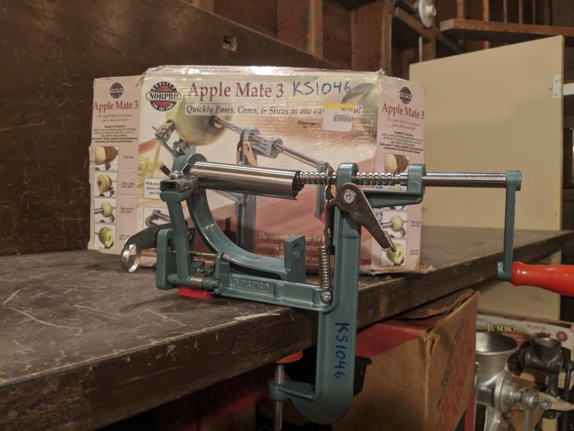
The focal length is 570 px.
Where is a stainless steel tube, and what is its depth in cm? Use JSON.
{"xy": [247, 179], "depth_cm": 44.0}
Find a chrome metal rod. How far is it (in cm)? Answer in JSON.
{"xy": [403, 179], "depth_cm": 41.0}
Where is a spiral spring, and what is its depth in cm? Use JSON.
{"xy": [324, 273], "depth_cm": 41.7}
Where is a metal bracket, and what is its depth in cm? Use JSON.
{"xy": [509, 224], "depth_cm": 41.0}
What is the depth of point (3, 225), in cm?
62.9
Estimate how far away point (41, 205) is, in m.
0.657
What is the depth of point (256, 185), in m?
0.437
